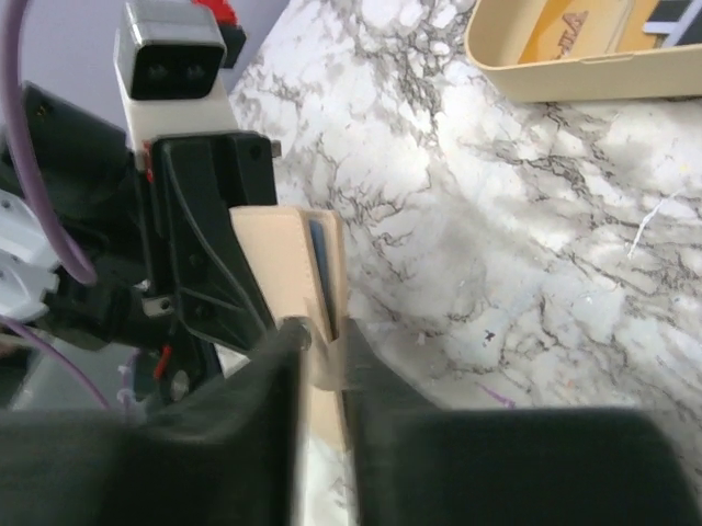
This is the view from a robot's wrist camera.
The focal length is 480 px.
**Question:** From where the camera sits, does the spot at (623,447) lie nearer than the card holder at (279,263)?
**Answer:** yes

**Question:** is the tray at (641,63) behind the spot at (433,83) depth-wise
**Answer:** no

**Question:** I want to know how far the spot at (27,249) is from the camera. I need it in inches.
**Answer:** 12.7 inches

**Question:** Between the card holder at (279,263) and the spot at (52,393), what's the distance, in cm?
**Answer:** 75.1 centimetres

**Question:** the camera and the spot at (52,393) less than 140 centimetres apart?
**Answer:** yes

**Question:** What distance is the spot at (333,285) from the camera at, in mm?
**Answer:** 180 millimetres

